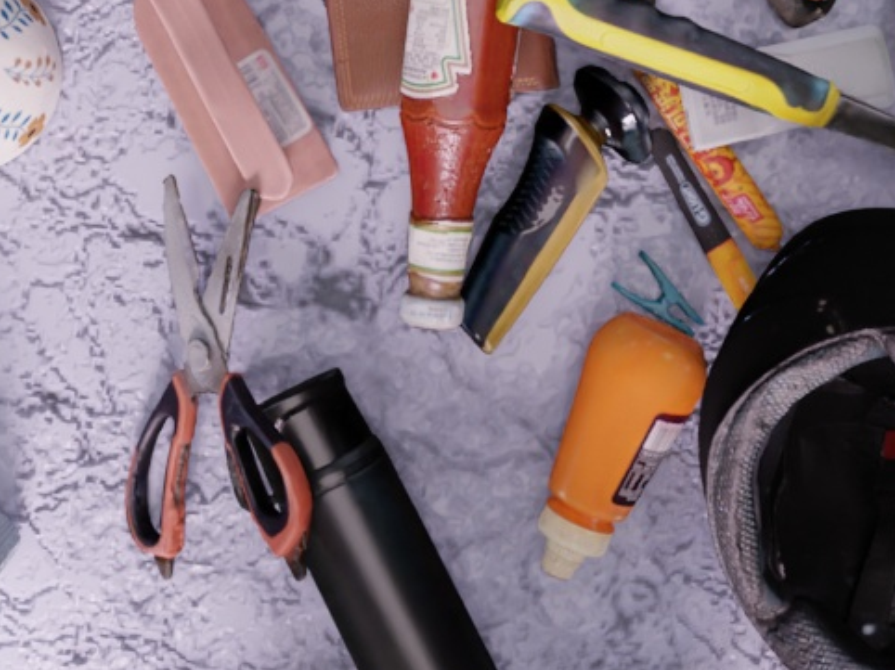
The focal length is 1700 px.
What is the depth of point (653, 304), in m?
0.939
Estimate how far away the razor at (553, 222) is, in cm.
92.4
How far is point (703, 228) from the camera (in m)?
0.938
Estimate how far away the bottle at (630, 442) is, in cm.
92.3
